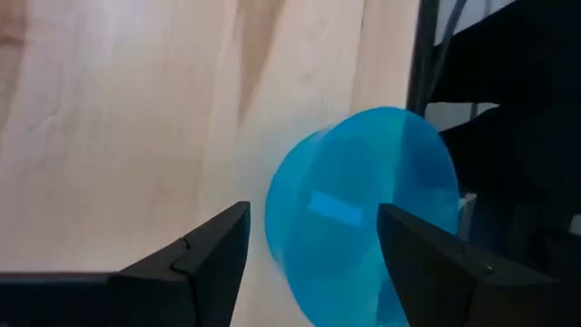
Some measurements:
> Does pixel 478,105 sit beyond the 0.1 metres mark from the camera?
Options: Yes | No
Yes
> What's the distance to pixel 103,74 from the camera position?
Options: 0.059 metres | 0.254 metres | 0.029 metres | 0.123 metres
0.123 metres
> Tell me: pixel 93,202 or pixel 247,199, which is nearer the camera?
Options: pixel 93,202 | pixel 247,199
pixel 93,202
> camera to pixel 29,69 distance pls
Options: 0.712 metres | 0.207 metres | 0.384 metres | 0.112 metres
0.112 metres
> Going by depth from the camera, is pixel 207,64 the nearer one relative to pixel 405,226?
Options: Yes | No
No
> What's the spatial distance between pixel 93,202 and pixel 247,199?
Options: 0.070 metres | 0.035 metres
0.070 metres
